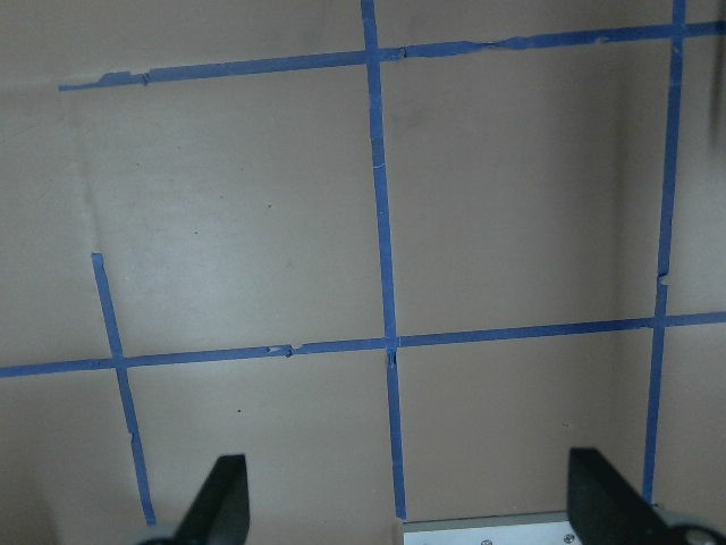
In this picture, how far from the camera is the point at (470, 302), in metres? 0.460 m
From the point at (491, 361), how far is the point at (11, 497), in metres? 0.482 m
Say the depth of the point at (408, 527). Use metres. 0.518 m
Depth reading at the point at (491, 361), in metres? 0.474 m
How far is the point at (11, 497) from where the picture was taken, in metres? 0.513 m
